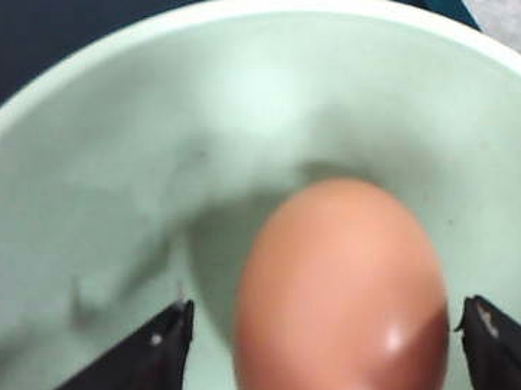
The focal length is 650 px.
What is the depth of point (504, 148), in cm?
13.2
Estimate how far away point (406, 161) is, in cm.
14.6
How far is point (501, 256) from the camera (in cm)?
14.3
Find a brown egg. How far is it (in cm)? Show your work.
Location: (342, 332)
Endpoints: (233, 335), (449, 335)
Apparent size = 449 - 233 = 216 px
Actual size ≈ 3.9 cm
Distance = focal length * actual size / apparent size = 650 * 3.9 / 216 = 11.7 cm
